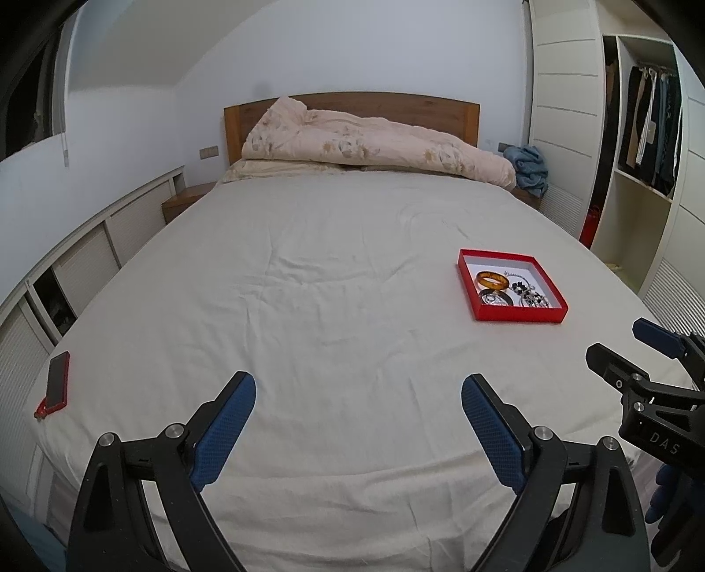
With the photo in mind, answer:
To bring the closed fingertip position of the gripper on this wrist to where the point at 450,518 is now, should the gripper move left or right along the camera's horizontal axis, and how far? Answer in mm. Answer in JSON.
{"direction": "right", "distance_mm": 98}

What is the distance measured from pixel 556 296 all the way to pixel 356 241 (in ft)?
1.645

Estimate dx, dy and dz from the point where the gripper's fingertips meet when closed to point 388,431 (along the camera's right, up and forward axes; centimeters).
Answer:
(3.7, -12.5, 17.0)

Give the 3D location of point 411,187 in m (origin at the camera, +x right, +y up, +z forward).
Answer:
(0.243, 0.512, 1.155)

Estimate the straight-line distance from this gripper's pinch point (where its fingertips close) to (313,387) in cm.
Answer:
24.5

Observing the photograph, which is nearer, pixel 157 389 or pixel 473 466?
pixel 473 466

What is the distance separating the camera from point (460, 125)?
1566 millimetres

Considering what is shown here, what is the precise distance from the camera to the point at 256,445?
0.912 feet

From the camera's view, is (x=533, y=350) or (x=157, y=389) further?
(x=533, y=350)

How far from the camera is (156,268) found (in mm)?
626

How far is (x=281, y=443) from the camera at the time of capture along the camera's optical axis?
284 millimetres

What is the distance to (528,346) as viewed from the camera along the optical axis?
1.306 ft

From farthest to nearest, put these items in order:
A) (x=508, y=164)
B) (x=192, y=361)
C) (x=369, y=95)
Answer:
(x=369, y=95)
(x=508, y=164)
(x=192, y=361)

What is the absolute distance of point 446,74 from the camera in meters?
1.351

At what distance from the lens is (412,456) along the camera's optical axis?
0.273m

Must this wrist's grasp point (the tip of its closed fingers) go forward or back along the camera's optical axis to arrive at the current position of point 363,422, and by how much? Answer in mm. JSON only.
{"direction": "forward", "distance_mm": 180}

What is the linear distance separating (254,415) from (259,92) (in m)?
1.998

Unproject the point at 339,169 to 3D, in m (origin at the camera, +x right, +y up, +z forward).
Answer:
(-0.108, 0.736, 1.410)

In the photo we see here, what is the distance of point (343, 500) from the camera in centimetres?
23.0

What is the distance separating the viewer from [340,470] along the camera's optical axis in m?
0.260

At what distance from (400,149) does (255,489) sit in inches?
60.30

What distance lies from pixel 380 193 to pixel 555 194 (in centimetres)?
139.4

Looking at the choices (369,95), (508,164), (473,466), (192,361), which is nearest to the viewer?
(473,466)

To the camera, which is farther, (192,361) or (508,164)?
(508,164)

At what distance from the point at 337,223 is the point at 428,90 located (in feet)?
4.913

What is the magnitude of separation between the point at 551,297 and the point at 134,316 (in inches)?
36.49

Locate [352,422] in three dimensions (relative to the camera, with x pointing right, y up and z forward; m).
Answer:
(-0.007, -0.151, 0.310)
